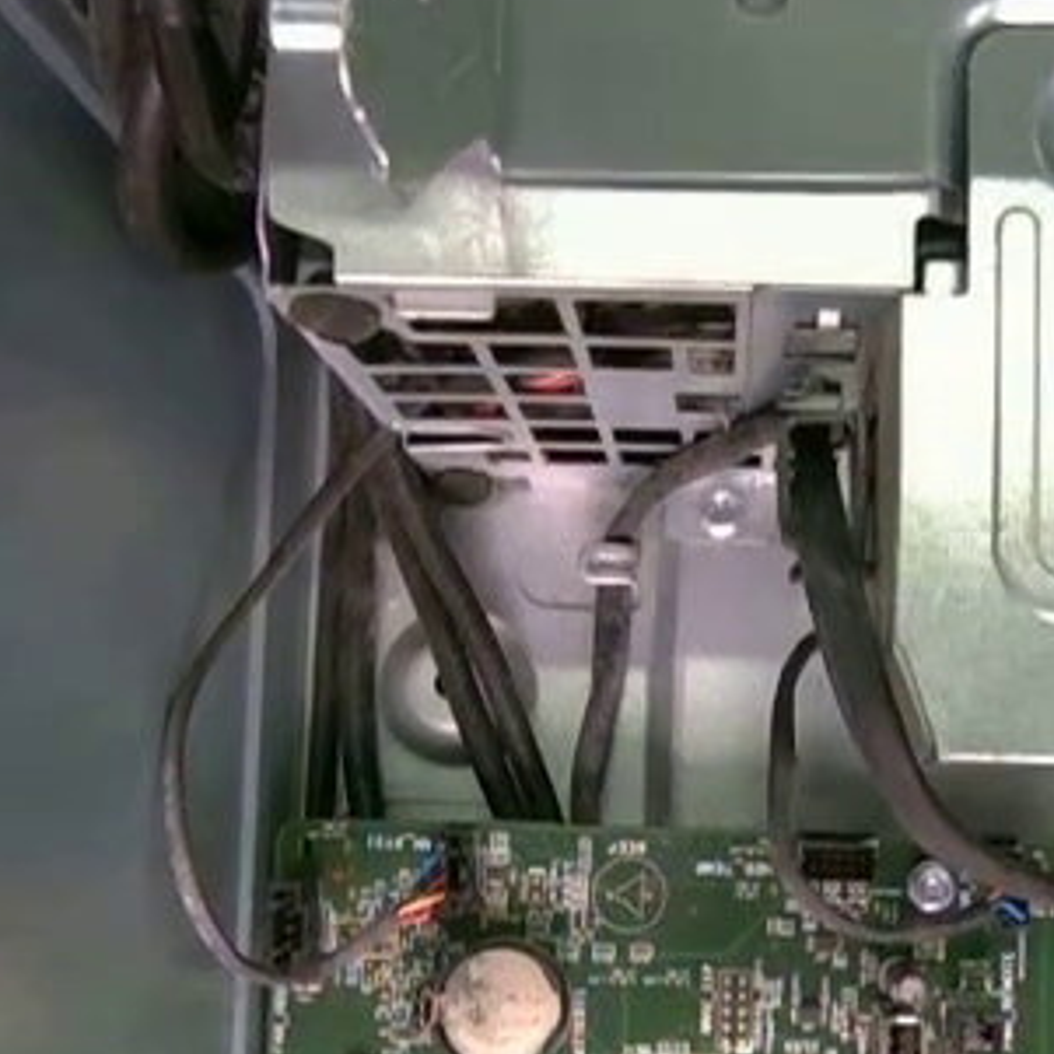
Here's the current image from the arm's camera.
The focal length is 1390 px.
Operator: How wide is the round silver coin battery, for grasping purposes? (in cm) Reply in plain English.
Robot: A gripper closing on the round silver coin battery needs an opening of about 2.3 cm.
